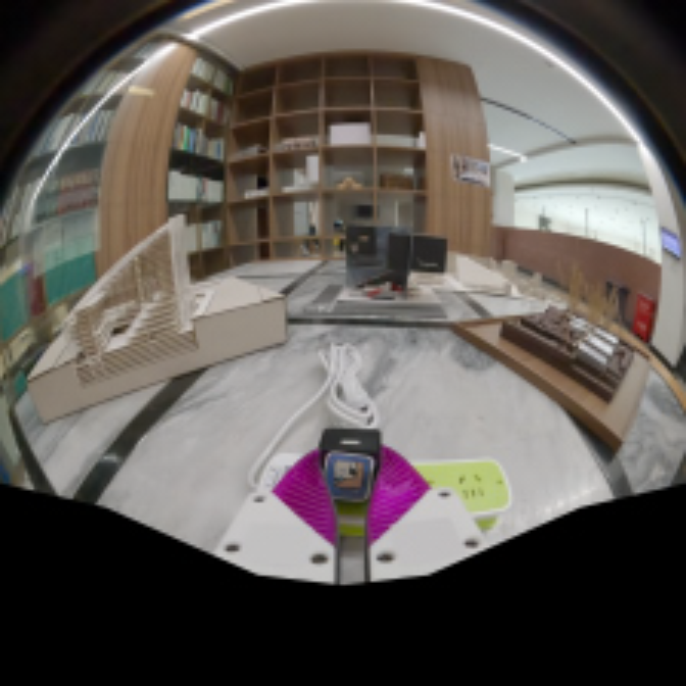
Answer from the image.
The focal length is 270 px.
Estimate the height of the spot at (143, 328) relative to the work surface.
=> Its height is 94 mm.
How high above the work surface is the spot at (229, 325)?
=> Its height is 61 mm.
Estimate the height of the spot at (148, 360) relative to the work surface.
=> It's 42 mm up.
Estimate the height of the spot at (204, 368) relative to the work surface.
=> Its height is 0 mm.
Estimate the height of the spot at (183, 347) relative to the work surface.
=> Its height is 47 mm.
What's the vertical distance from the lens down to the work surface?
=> It's 204 mm up.
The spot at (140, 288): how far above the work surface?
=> Its height is 143 mm.
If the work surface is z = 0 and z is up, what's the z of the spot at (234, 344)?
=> Its height is 27 mm.
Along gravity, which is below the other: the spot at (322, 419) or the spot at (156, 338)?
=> The spot at (322, 419) is lower.
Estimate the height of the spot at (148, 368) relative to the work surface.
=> It's 30 mm up.
